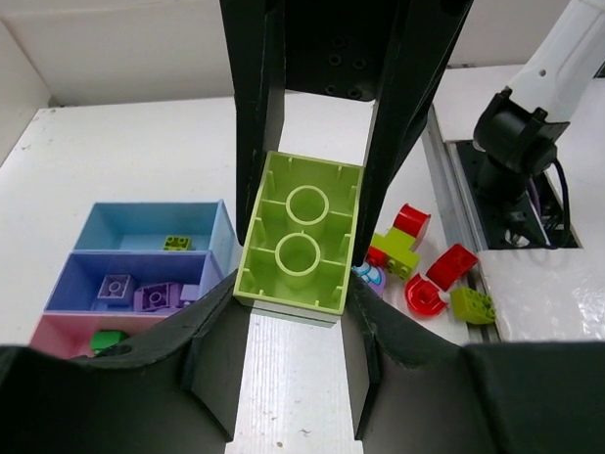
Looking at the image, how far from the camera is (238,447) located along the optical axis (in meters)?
0.372

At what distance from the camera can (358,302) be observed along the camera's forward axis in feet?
0.339

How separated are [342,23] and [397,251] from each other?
326mm

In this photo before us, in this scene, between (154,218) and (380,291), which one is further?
(154,218)

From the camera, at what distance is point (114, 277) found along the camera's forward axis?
1.539 ft

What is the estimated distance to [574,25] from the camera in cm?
35.5

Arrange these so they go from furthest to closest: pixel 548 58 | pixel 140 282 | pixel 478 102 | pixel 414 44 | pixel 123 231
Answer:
1. pixel 478 102
2. pixel 123 231
3. pixel 140 282
4. pixel 548 58
5. pixel 414 44

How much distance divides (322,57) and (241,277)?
0.092 meters

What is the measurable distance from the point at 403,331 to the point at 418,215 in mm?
382

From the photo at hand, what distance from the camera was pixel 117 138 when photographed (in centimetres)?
66.6

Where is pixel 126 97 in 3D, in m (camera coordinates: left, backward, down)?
(0.350, -0.768, -0.258)

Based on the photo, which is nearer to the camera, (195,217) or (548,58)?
(548,58)

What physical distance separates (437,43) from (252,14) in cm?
5.2

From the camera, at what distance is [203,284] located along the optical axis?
15.66 inches

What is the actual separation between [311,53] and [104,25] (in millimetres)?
675

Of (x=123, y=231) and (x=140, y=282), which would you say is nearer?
(x=140, y=282)

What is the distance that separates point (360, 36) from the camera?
14.1 cm

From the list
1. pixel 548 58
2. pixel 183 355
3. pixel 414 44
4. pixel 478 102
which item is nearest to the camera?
pixel 183 355

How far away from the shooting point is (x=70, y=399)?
0.044m

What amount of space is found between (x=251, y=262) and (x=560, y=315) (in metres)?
0.434

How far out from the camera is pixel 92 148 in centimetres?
65.6

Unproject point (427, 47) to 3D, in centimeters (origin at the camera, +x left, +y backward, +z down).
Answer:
(-3.4, -10.5, -4.9)

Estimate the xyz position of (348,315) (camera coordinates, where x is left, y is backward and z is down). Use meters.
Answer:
(-0.013, -0.112, 0.026)
